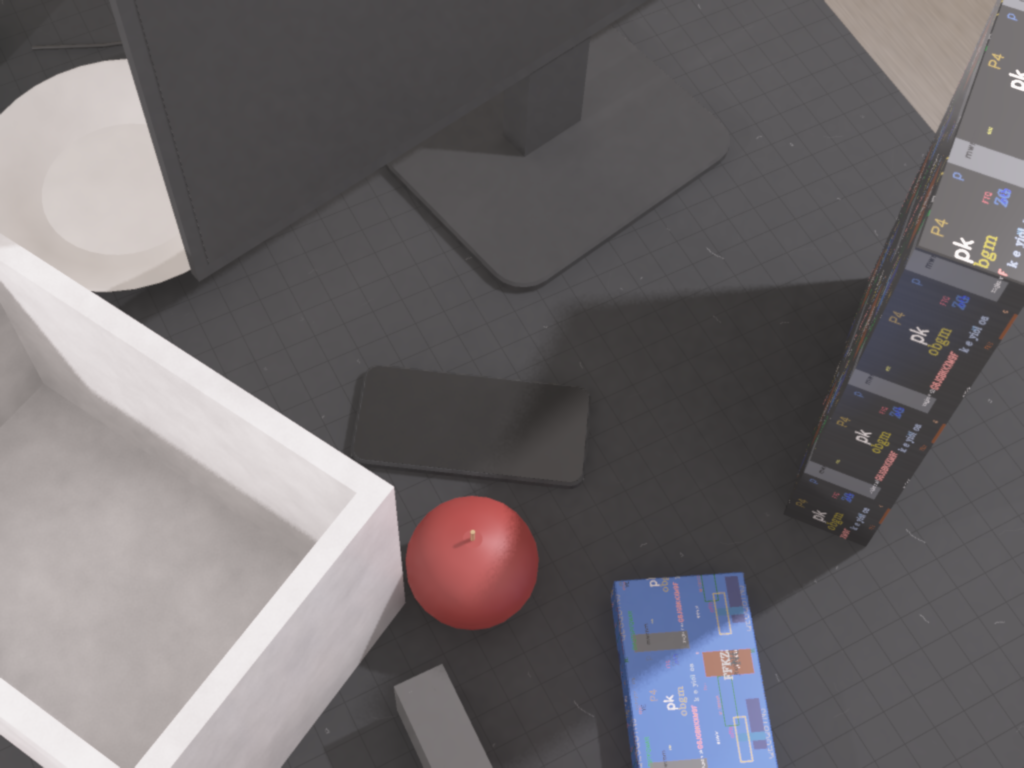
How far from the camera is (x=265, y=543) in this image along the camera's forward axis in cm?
88.3

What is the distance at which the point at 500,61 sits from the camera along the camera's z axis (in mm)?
895

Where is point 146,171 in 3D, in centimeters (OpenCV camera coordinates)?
(-26.5, -15.4, 101.9)

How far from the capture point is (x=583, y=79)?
1005mm

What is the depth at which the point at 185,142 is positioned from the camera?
743mm

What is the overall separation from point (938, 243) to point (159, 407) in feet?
1.447

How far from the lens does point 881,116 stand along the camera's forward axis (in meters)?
1.071

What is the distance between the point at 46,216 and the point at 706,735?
1.894 feet

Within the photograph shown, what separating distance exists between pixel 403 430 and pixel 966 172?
0.404 metres

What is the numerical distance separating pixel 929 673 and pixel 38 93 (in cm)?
73.4

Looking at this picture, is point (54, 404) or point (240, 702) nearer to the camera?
point (240, 702)

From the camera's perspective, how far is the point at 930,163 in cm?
78.7

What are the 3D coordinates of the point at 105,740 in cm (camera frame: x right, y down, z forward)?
(-23.7, 20.8, 82.0)

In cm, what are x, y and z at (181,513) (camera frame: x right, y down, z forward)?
(-20.9, 8.2, 89.1)

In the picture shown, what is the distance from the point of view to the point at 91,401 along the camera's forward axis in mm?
895

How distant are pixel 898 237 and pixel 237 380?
17.12 inches

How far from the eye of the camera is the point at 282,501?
81.1cm

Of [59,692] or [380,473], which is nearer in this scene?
[59,692]

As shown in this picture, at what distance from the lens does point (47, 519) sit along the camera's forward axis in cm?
88.6

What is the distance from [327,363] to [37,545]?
0.717ft

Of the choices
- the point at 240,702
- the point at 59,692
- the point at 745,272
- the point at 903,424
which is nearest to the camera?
the point at 240,702

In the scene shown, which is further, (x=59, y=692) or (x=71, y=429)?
(x=71, y=429)

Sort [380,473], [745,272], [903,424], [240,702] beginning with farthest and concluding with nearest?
[745,272], [380,473], [903,424], [240,702]
